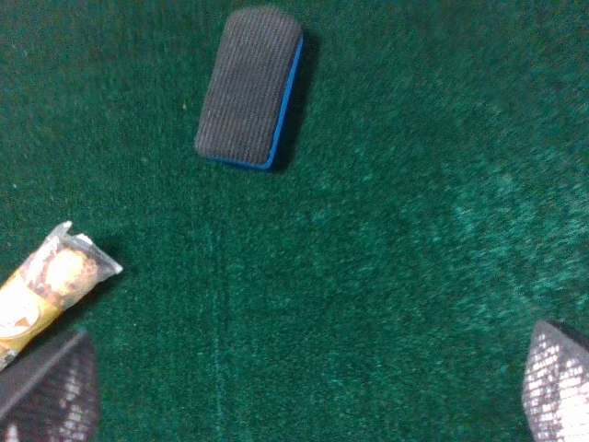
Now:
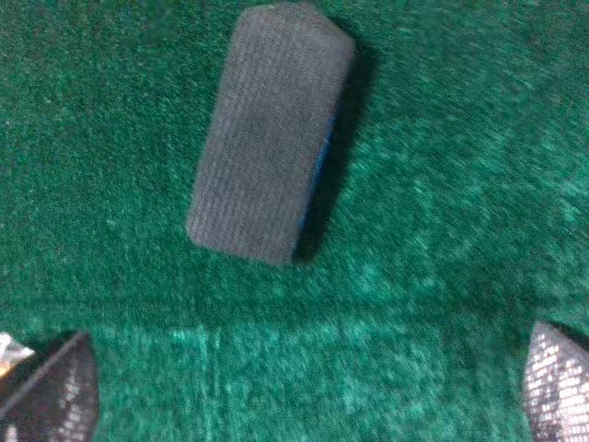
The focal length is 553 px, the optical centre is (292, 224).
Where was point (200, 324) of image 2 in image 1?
[206, 223]
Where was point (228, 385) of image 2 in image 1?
[228, 265]
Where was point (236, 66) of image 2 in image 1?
[227, 40]
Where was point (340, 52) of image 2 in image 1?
[293, 28]
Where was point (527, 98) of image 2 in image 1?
[419, 55]
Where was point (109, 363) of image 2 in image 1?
[139, 258]
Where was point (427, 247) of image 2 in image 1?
[364, 154]
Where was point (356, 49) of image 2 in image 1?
[306, 37]
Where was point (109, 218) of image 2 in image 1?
[142, 158]
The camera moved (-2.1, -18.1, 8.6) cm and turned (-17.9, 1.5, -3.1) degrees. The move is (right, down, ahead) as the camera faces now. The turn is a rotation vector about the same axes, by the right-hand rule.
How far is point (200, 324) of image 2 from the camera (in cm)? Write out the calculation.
Match in image 1: (206, 223)
Lens distortion: small
Without the rotation = (206, 223) rotated by (17.9, -1.5, 3.1) degrees = (191, 38)
Parallax in y = 38 − 324 = -286 px
Pixels from centre = 38 − 224 = -186 px
Depth = (focal length × move down − pixels from centre × move ahead) / parallax = (553 × (-18.1) − (-186) × 8.6) / (-286) = (-10009.3 − (-1599.6)) / (-286) = -8409.7 / (-286) = 29.4 cm
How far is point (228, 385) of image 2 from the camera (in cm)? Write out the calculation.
Match in image 1: (228, 265)
Lens distortion: small
Without the rotation = (228, 265) rotated by (17.9, -1.5, 3.1) degrees = (214, 85)
Parallax in y = 85 − 385 = -300 px
Pixels from centre = 85 − 224 = -139 px
Depth = (focal length × move down − pixels from centre × move ahead) / parallax = (553 × (-18.1) − (-139) × 8.6) / (-300) = (-10009.3 − (-1195.4)) / (-300) = -8813.9 / (-300) = 29.4 cm
